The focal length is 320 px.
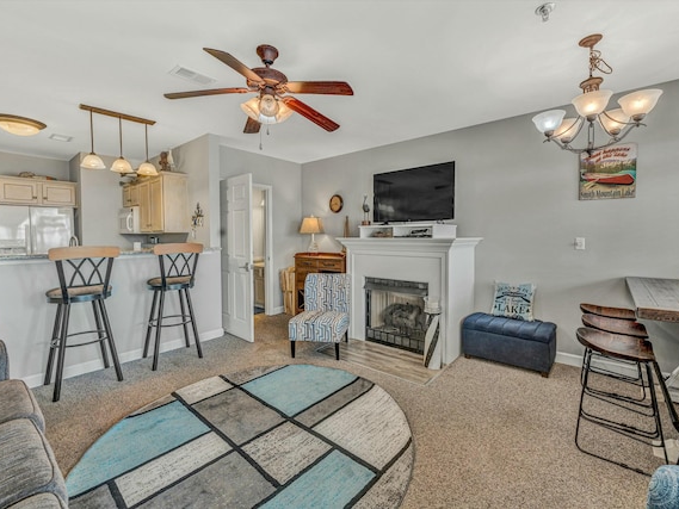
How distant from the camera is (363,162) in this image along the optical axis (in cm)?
468

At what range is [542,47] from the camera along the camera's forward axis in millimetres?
2089

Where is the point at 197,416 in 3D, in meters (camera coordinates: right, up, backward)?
(-1.00, -1.15, -2.28)

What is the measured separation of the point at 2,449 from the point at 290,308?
3975 mm

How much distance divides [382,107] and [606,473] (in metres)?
3.25

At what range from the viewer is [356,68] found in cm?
243

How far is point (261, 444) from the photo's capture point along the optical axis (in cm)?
198

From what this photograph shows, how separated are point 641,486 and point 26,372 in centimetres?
450

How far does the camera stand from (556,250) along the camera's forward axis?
10.2ft

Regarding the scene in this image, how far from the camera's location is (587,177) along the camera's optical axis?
2924 millimetres

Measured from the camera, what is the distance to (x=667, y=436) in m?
1.98

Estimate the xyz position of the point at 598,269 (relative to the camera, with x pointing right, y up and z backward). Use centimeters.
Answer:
(246, -15, -290)

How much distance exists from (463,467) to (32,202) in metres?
6.31

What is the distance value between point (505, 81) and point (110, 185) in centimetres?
574

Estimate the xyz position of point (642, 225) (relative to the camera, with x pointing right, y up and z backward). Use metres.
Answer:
(2.68, 0.25, -2.68)

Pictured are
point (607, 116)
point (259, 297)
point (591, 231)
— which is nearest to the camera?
point (607, 116)

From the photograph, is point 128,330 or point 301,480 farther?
point 128,330

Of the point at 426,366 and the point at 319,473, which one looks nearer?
the point at 319,473

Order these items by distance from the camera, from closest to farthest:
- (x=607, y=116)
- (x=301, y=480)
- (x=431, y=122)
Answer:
1. (x=301, y=480)
2. (x=607, y=116)
3. (x=431, y=122)

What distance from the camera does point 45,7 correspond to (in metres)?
1.86

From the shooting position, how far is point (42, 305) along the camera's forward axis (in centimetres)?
291

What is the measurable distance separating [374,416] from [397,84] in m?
2.66

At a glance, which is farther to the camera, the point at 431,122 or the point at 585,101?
the point at 431,122
